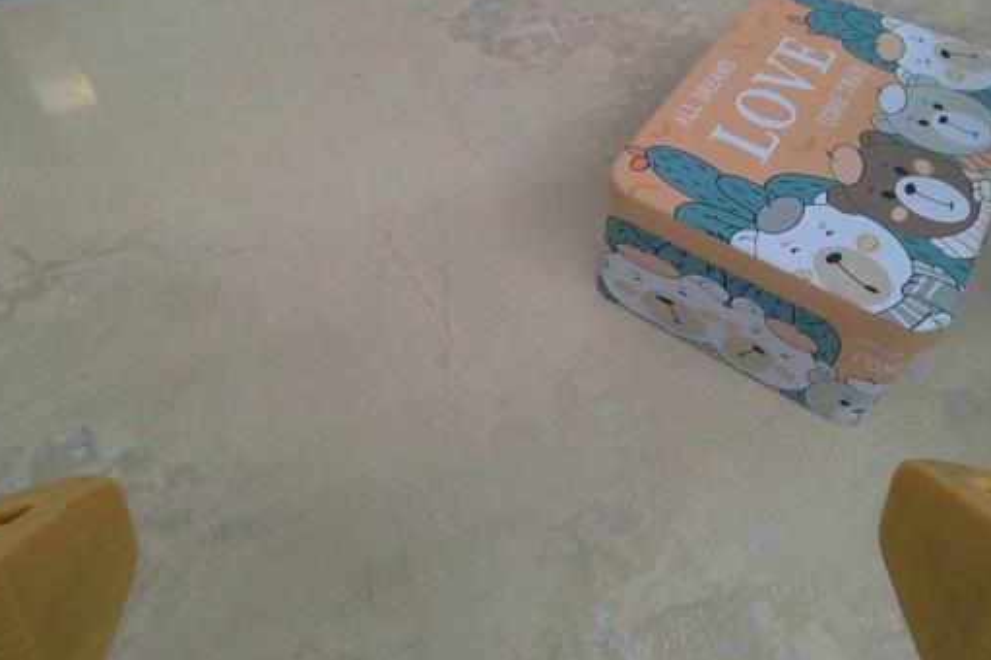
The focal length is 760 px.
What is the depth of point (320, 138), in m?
0.412
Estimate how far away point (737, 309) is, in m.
0.291
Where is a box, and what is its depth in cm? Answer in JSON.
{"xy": [803, 198], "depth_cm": 28.4}
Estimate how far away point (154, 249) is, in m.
0.363
